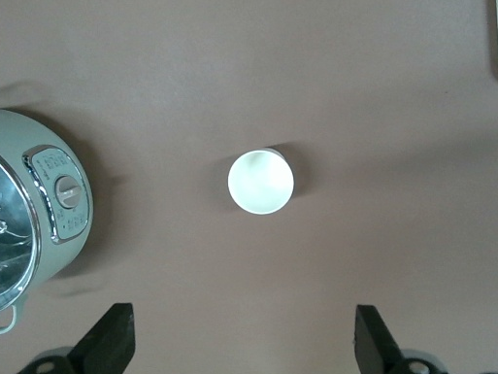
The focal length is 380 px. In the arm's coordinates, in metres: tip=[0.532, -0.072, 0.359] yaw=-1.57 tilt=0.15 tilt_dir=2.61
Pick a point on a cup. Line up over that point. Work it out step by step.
Cup: at (261, 174)
Where the gripper would land: (279, 174)
Error right in the picture ~ -0.024 m
Error up in the picture ~ -0.002 m
Picture right, in the arm's axes = (cos(yaw), sin(yaw)) = (cos(-1.57), sin(-1.57)) = (0.001, -1.000)
Picture up, in the arm's axes = (-sin(yaw), cos(yaw)) = (1.000, 0.001)
Move = error right * picture right + error up * picture up = -0.024 * (0.001, -1.000) + (-0.002) * (1.000, 0.001) = (-0.002, 0.024) m
Goal = tip + move = (0.532, -0.072) + (-0.002, 0.024) = (0.530, -0.048) m
Distance to move = sqrt((-0.002)**2 + 0.024**2) = 0.024 m
Lined up to begin with (within 0.02 m)? 0.024 >= 0.02, so no
